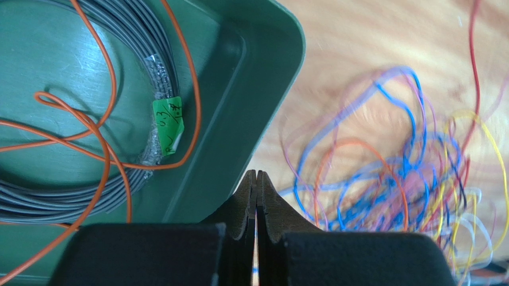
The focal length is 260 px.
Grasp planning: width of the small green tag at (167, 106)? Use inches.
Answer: 0.5 inches
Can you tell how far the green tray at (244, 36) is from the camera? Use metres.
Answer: 0.141 metres
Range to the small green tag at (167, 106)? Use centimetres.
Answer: 13.7 centimetres
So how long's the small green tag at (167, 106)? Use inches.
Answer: 1.2 inches
